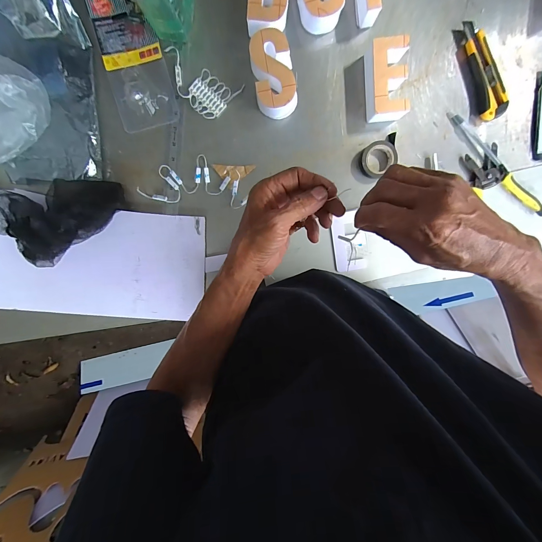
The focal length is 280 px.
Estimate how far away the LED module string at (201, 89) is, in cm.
48.1
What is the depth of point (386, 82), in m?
0.44
